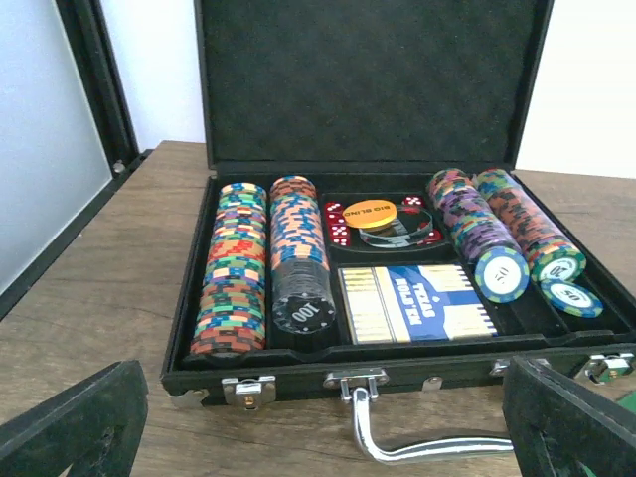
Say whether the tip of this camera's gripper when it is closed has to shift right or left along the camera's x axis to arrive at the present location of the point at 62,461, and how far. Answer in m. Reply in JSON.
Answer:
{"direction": "left", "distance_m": 0.045}

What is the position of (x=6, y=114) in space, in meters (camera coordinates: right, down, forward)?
(-0.266, -0.107, 0.325)

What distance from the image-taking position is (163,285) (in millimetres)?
287

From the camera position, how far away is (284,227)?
280mm

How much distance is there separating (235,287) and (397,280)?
110 mm

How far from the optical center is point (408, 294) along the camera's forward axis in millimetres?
260

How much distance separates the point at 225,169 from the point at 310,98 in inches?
3.85

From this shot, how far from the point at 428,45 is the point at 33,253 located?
0.414 metres

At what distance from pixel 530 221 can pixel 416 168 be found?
0.363 ft

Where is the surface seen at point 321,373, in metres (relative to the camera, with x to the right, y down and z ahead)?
(0.000, 0.068, 0.202)

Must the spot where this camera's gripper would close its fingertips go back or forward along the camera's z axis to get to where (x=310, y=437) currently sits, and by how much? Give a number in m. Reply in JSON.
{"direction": "forward", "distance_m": 0.112}

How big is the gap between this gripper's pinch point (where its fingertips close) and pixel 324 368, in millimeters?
112

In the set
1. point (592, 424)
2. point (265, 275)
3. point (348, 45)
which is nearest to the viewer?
point (592, 424)

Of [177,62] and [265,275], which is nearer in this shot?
[265,275]

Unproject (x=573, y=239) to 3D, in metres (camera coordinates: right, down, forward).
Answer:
(0.195, -0.002, 0.299)

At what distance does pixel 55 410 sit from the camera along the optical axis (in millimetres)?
66

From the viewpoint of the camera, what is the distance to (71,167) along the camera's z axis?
1.345 ft

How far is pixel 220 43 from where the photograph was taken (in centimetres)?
31.8

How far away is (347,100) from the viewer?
0.346 meters

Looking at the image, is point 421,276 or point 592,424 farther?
point 421,276

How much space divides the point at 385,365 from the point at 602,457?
15.0 centimetres

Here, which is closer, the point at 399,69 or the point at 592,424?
the point at 592,424

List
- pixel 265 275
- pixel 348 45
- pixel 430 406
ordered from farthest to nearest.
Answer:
pixel 348 45 > pixel 265 275 > pixel 430 406

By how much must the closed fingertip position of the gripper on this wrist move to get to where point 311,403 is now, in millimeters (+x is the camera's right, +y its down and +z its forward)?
(-7, 58, 127)

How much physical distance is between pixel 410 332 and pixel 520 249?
114mm

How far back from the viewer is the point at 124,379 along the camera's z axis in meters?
0.085

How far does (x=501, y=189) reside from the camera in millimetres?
338
